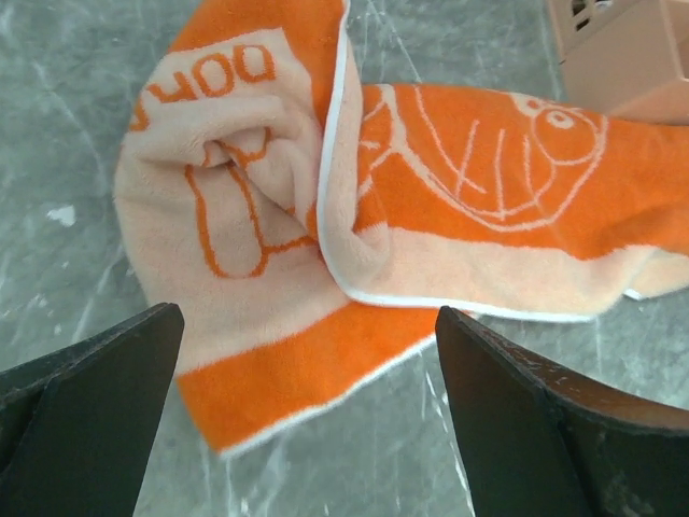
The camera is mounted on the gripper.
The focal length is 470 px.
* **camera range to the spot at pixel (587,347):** 36.4 centimeters
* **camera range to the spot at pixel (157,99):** 25.4 centimeters
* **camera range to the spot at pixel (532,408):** 8.3 centimeters
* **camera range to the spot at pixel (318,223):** 24.5 centimeters
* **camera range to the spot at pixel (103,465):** 9.7 centimeters
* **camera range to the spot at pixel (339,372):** 27.5 centimeters
